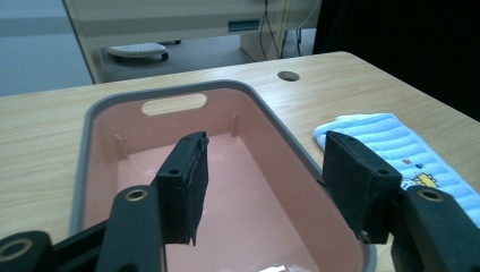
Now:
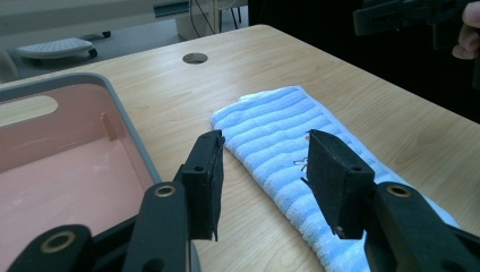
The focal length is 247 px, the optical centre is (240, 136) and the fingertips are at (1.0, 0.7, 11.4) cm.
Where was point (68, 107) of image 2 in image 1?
[212, 105]
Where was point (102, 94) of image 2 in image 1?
[243, 98]
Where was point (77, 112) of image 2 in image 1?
[216, 110]
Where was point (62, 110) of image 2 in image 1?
[207, 107]
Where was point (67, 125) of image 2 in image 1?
[206, 118]
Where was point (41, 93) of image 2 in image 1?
[200, 92]
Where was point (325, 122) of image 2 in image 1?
[420, 150]
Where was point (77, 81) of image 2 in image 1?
[225, 85]
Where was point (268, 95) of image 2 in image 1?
[366, 118]
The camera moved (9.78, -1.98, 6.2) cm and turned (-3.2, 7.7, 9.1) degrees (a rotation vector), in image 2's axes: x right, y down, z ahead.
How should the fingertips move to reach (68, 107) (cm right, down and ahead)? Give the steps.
Match in image 1: (212, 105)
Lens distortion: small
Corrected for the turn = (212, 105) rotated by (3.2, -7.7, -9.1) degrees = (172, 98)
Shift in x = 172 − 68 = 104 px
Pixels from centre = 172 − 240 = -68 px
Depth = (focal length × move right − pixels from centre × move ahead) ÷ shift = (247 × 9.78 − (-68) × 6.2) ÷ 104 = (2415.66 − (-421.6)) ÷ 104 = 2837.26 ÷ 104 = 27.3 cm
Right of the camera ≈ -19.2 cm
Down from the camera ≈ -3.3 cm
Offset = (right, down, depth) − fingertips = (-19.2, -3.3, 27.3) − (1.0, 0.7, 11.4) = (-20.2, -4.0, 15.9) cm
Is that point where the fingertips would close? no
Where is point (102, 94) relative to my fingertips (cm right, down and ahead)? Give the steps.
Match in image 1: (243, 98)
Lens distortion: small
Corrected for the turn = (243, 98) rotated by (3.2, -7.7, -9.1) degrees = (202, 86)
Shift in x = 202 − 102 = 100 px
Pixels from centre = 202 − 240 = -38 px
Depth = (focal length × move right − pixels from centre × move ahead) ÷ shift = (247 × 9.78 − (-38) × 6.2) ÷ 100 = (2415.66 − (-235.6)) ÷ 100 = 2651.26 ÷ 100 = 26.5 cm
Right of the camera = (x − centre x) × depth ÷ focal length = (102 − 240) × 26.5 ÷ 247 = -14.8 cm
Down from the camera = (y − centre y) × depth ÷ focal length = (94 − 136) × 26.5 ÷ 247 = -4.5 cm
Offset = (right, down, depth) − fingertips = (-14.8, -4.5, 26.5) − (1.0, 0.7, 11.4) = (-15.8, -5.2, 15.1) cm
Is that point where the fingertips would close? no
